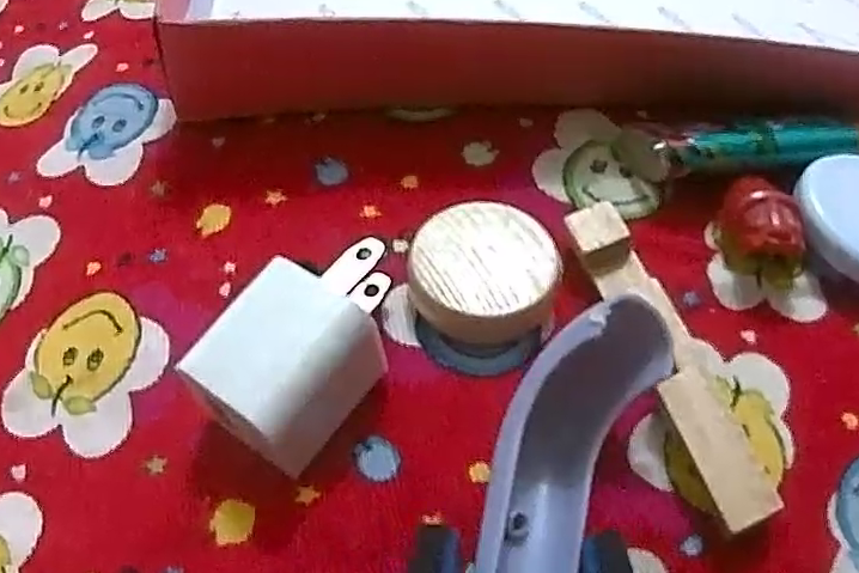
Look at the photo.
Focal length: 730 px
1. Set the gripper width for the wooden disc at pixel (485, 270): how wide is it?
approx. 1.2 inches
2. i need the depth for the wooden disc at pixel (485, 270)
approx. 5.8 inches
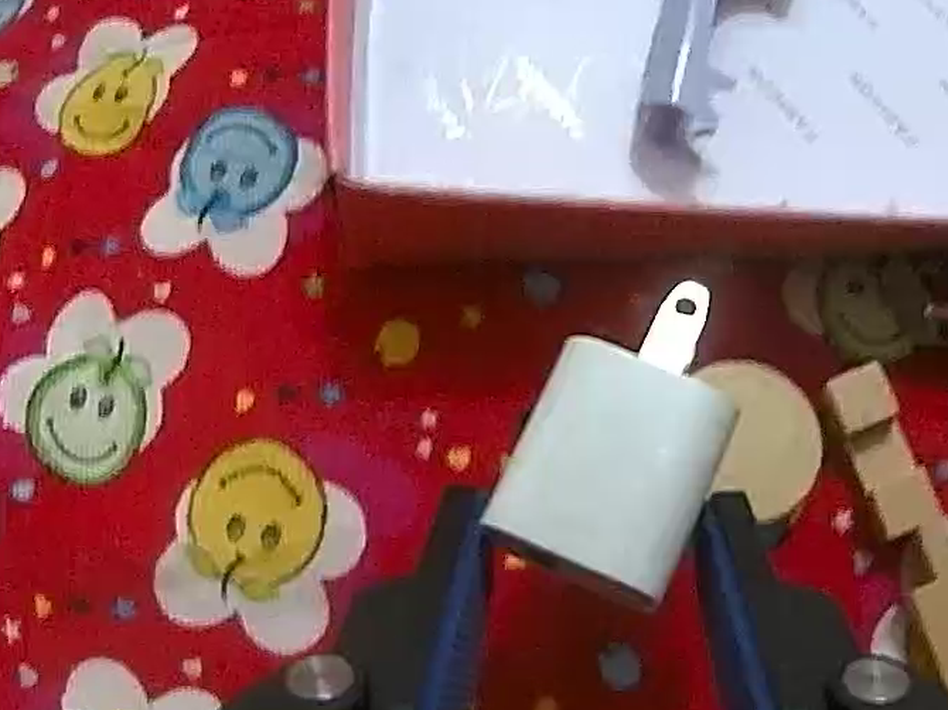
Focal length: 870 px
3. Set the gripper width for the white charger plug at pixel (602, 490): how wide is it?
approx. 1.0 inches
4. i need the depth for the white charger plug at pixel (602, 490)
approx. 4.1 inches
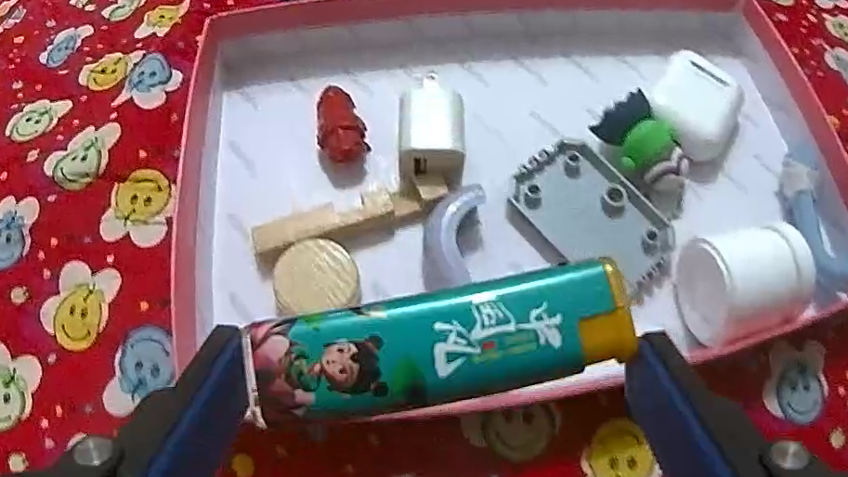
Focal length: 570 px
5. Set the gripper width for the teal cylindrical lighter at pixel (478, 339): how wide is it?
approx. 0.8 inches
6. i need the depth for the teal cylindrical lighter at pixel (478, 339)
approx. 4.2 inches
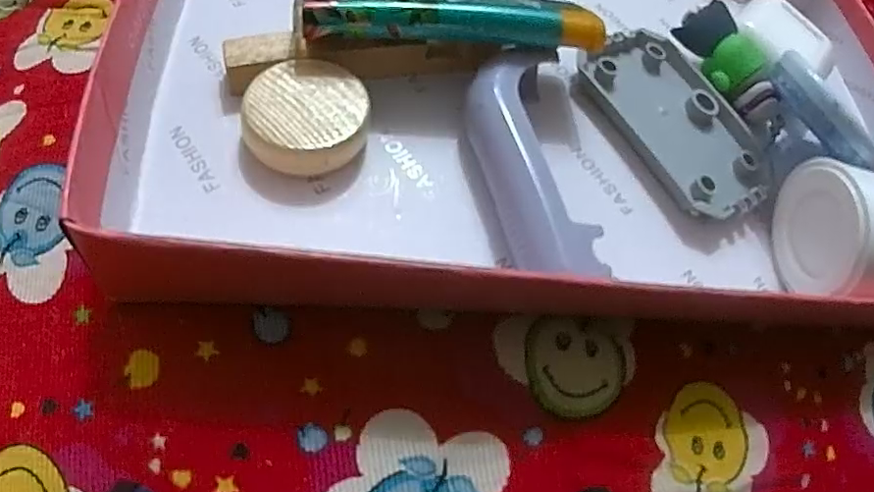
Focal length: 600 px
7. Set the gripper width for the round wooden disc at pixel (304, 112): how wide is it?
approx. 1.2 inches
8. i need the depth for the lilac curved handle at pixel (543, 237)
approx. 4.8 inches
